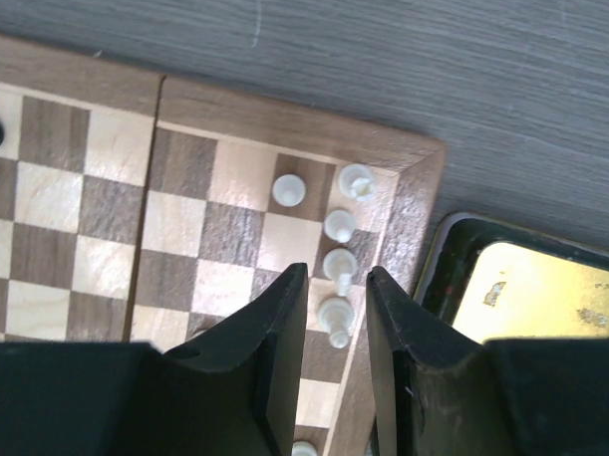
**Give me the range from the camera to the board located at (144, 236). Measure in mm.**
Somewhere near 216 mm.

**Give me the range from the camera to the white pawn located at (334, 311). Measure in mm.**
Somewhere near 227 mm.

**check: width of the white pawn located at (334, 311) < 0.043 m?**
Yes.

